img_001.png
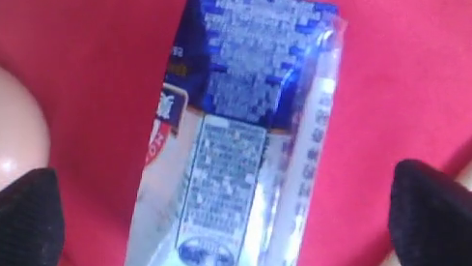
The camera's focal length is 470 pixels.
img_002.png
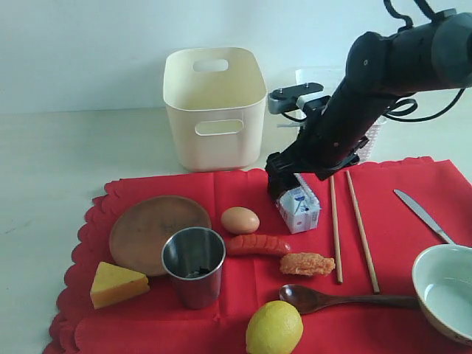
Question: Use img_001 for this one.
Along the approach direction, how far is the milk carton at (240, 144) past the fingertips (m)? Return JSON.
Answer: {"answer_m": 0.015}

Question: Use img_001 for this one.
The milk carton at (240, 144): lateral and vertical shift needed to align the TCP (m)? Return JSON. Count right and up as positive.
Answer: {"right_m": 0.005, "up_m": 0.007}

